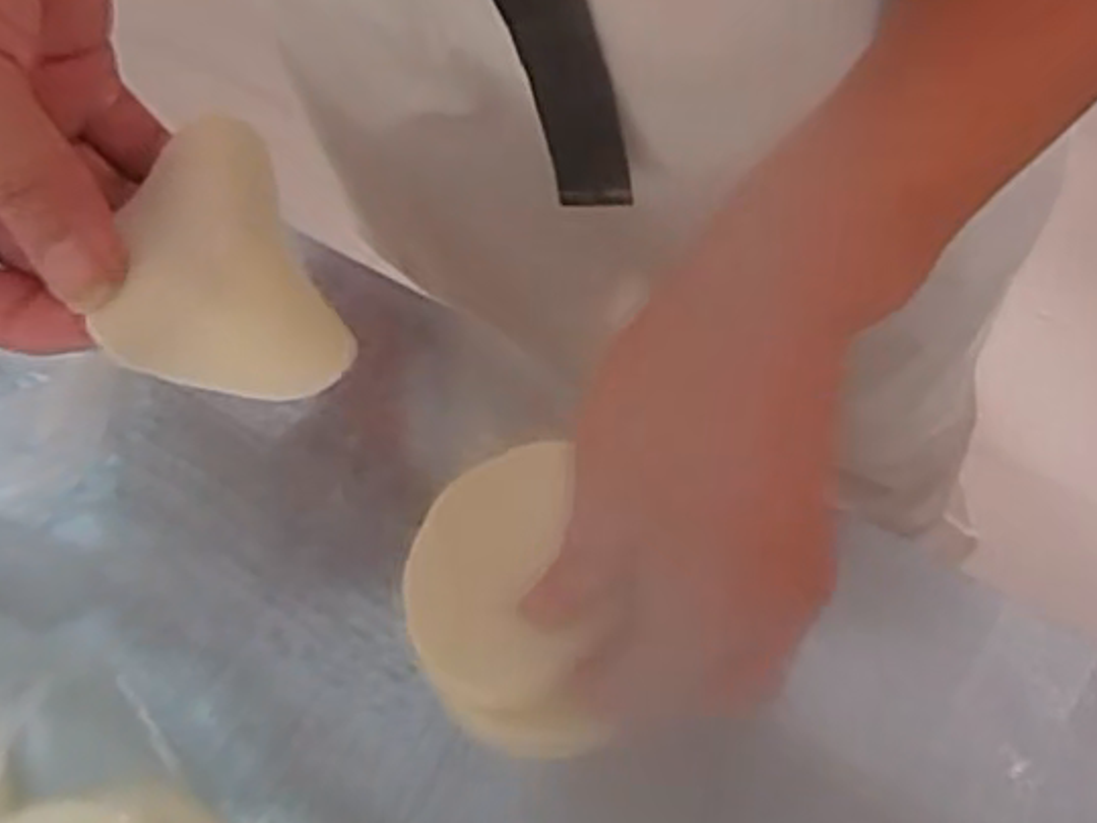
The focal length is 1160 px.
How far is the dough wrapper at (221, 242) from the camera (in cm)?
32.1
